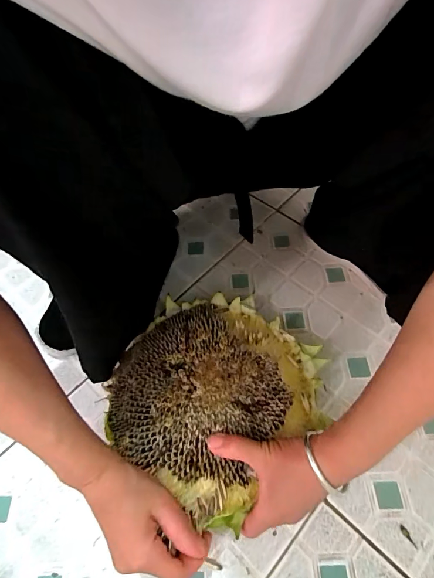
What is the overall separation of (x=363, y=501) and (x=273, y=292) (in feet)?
0.884

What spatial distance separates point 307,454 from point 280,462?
0.084ft

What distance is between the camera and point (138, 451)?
0.346 meters

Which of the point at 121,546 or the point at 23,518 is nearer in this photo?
the point at 121,546

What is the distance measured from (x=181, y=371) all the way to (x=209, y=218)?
11.13 inches

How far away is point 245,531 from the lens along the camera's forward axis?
32.1cm

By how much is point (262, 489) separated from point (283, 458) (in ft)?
0.116

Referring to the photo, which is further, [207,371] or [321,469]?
[207,371]

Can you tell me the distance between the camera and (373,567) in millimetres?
339

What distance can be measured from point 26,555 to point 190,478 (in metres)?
0.203

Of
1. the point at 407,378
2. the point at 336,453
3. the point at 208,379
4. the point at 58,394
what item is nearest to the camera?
the point at 407,378

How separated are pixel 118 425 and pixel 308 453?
20.2 centimetres

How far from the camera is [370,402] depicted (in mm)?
262

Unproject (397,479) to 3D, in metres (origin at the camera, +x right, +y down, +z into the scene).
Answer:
(0.197, 0.207, 0.374)

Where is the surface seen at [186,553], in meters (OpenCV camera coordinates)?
(-0.027, 0.231, 0.302)

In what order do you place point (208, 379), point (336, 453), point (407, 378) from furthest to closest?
point (208, 379) > point (336, 453) > point (407, 378)

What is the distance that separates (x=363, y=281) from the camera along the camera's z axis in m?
0.502

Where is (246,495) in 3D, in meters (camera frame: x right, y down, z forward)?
(0.028, 0.198, 0.331)

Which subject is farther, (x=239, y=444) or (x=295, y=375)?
(x=295, y=375)

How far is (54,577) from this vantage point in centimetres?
34.6

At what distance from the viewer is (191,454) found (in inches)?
12.94

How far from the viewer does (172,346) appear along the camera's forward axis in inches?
15.55

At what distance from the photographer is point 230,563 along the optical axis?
34.5cm
